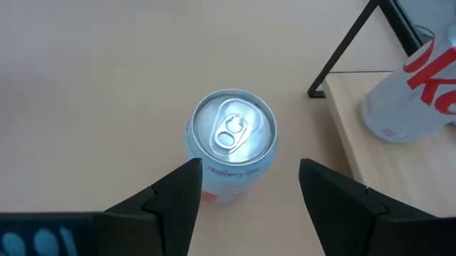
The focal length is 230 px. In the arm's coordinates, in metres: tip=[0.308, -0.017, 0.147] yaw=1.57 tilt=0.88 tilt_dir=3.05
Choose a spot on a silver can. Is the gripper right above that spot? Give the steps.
Silver can: pixel (231, 143)
Where the gripper would land: (241, 192)
Error right in the image ~ -0.009 m
Error up in the image ~ 0.023 m
Image right, in the arm's axes = (cos(yaw), sin(yaw)) = (cos(1.57), sin(1.57)) = (0.001, 1.000)
Image up, in the arm's axes = (-sin(yaw), cos(yaw)) = (-1.000, 0.001)
Move = error right * image right + error up * image up = -0.009 * (0.001, 1.000) + 0.023 * (-1.000, 0.001) = (-0.023, -0.009) m
New position = tip + move = (0.308, -0.017) + (-0.023, -0.009) = (0.285, -0.026) m
Length of the move = sqrt((-0.023)**2 + (-0.009)**2) = 0.025 m
Lined up (within 0.02 m)? 0.025 >= 0.02, so no
